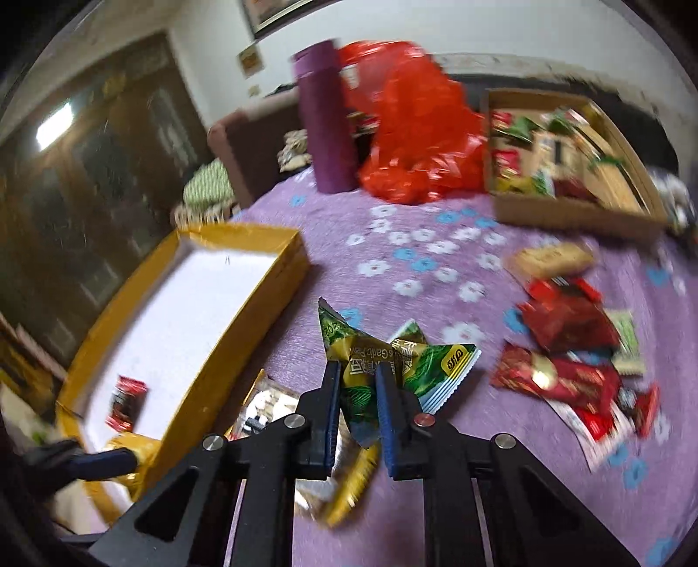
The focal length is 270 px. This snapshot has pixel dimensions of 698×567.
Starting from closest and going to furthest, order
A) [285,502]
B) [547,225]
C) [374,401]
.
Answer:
[285,502]
[374,401]
[547,225]

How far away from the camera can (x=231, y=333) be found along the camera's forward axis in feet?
0.569

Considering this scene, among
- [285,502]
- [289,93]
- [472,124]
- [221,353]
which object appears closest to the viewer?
[285,502]

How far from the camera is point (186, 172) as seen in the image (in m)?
2.375

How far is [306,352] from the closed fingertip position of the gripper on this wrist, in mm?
75

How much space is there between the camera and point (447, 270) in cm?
21.0

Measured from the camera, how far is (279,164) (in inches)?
48.07

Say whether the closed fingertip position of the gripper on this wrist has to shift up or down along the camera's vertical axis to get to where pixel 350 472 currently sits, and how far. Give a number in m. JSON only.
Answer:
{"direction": "down", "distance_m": 0.054}

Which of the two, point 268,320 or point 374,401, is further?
point 268,320

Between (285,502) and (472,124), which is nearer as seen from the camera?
(285,502)

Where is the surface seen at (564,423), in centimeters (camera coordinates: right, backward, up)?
(12.5, -11.1, -7.3)

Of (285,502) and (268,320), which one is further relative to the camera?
(268,320)

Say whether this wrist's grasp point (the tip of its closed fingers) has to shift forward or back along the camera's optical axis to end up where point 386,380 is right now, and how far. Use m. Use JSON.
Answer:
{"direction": "back", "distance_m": 0.026}

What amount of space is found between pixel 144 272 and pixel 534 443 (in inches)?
17.05

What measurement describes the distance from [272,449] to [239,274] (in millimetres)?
242

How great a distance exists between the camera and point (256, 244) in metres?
0.272

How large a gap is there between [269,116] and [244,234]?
118.9 cm

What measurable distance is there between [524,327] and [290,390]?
0.162m

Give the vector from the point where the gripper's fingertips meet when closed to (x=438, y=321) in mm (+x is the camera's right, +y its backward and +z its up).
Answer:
(57, -54, 22)

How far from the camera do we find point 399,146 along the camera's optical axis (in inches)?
10.83

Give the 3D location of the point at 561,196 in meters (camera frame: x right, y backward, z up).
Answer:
(0.178, -0.169, 0.090)

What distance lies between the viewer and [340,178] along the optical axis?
1.095 feet

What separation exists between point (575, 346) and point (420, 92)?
282mm

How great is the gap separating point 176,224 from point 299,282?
2.490 m

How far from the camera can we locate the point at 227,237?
28.6 cm

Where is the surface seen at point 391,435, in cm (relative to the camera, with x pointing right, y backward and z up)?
(1.1, -7.4, -4.1)

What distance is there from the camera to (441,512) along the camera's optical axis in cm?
4.3
